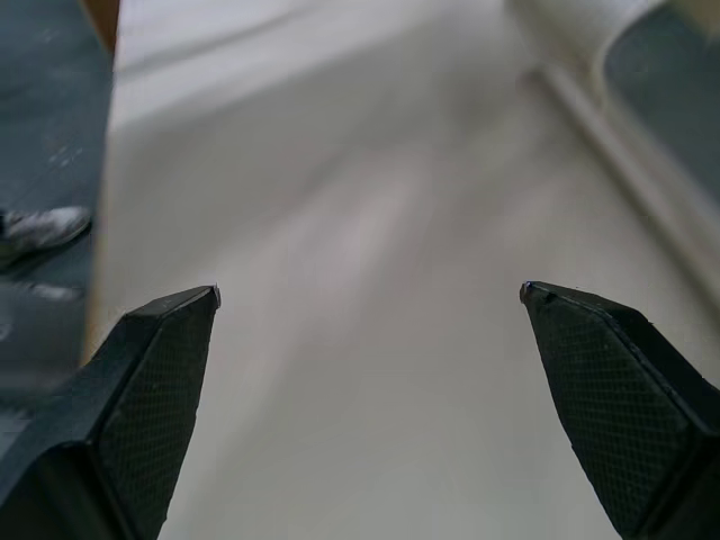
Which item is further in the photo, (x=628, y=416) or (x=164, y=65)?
(x=164, y=65)

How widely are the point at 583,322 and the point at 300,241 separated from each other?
0.13 meters

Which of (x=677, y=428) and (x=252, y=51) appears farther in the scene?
(x=252, y=51)

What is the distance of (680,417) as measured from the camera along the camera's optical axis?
57 mm

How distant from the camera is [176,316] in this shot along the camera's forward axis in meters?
0.08

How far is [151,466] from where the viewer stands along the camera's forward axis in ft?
0.22

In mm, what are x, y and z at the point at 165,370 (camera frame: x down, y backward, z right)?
(16, -72, -31)

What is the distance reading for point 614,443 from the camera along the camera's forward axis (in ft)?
0.23

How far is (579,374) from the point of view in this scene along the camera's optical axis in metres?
0.08

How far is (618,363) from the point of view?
6.9cm

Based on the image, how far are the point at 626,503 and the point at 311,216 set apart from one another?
0.518 ft

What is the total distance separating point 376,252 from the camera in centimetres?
19.0

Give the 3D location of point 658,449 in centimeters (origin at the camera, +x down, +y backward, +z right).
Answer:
(2.5, -6.0, 4.2)

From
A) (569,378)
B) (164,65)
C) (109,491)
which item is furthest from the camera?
(164,65)

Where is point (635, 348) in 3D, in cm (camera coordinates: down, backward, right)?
(1.2, -6.7, 4.2)

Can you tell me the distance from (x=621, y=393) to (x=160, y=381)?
0.07 m

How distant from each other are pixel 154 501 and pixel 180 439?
1.2 centimetres

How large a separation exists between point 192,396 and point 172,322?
0.059ft

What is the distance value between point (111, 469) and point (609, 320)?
0.08 metres

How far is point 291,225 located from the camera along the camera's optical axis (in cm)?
19.7

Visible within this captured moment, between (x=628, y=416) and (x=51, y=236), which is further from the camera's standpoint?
(x=51, y=236)

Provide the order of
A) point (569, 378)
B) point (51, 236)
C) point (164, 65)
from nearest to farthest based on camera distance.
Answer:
1. point (569, 378)
2. point (164, 65)
3. point (51, 236)

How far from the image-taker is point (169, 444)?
0.240 ft
